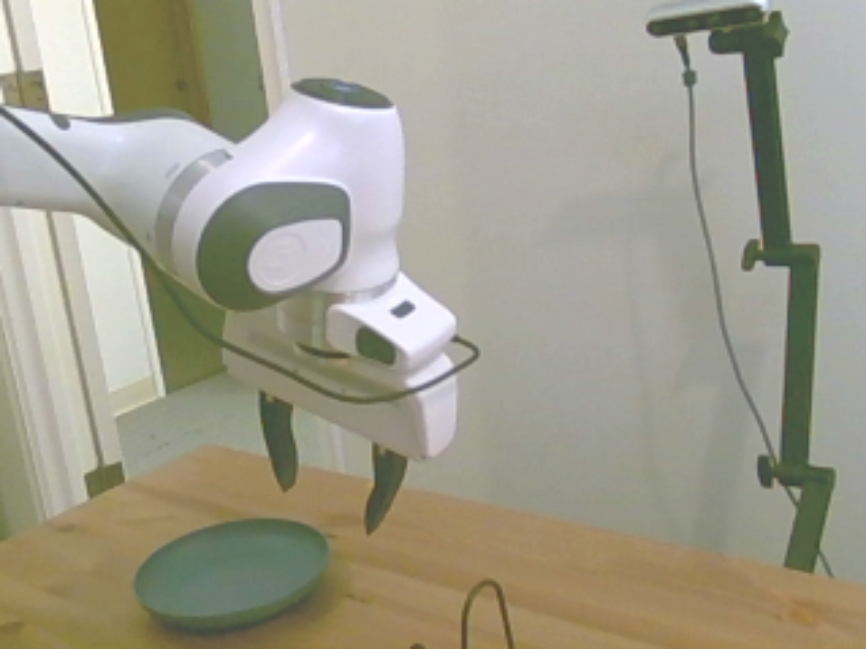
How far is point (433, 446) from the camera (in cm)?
75.1
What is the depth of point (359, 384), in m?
0.773
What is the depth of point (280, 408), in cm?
84.2
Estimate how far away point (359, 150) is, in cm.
67.4
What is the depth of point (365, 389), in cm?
76.8
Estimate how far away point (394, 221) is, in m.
0.720
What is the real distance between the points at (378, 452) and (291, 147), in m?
0.252
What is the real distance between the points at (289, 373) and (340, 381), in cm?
5.0
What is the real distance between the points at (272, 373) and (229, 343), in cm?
4.5
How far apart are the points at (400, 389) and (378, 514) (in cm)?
13.2
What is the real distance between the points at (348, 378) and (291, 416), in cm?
9.5
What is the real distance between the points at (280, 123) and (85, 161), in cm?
12.7
